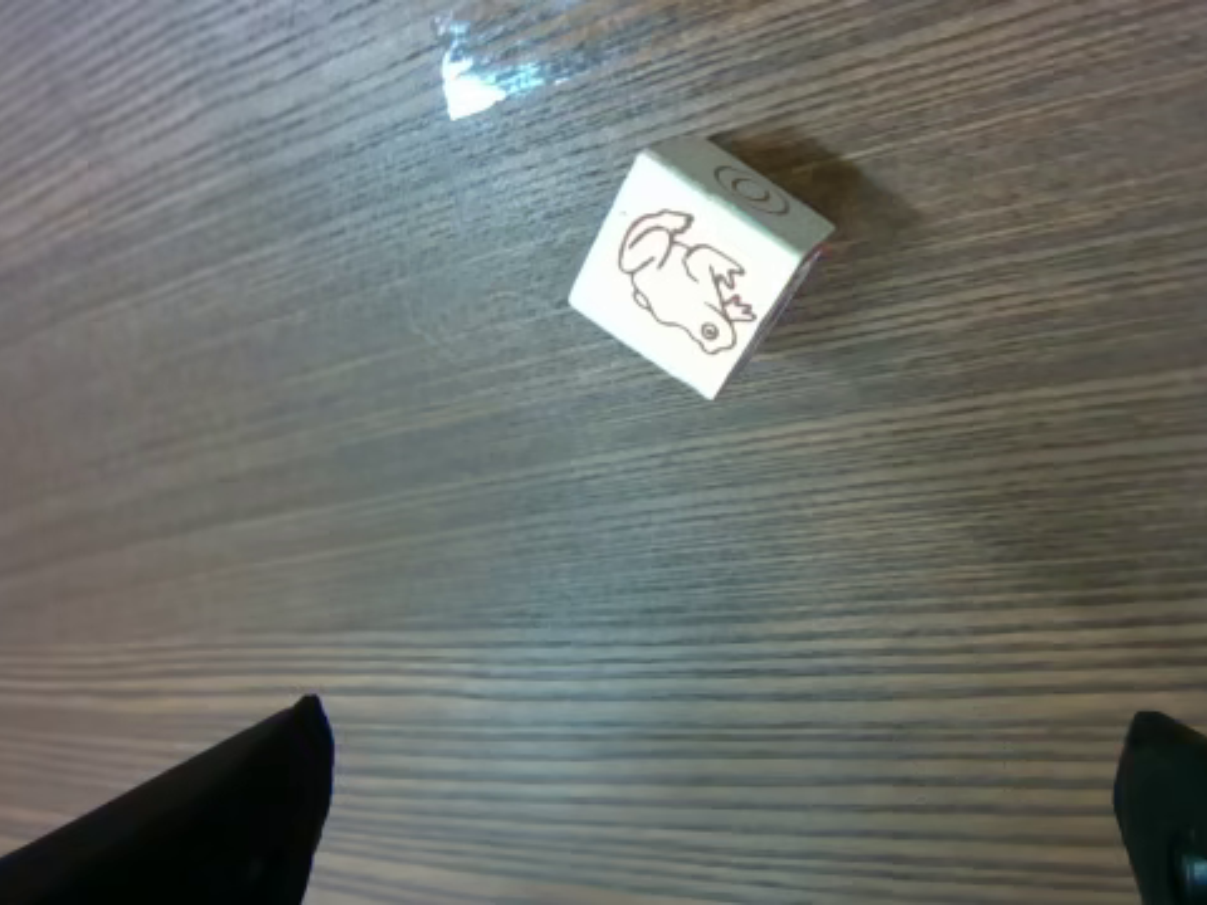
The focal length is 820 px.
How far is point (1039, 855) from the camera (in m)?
0.193
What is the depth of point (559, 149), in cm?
15.9
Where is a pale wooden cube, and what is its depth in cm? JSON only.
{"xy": [707, 247], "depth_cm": 12.6}
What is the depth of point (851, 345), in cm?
15.8
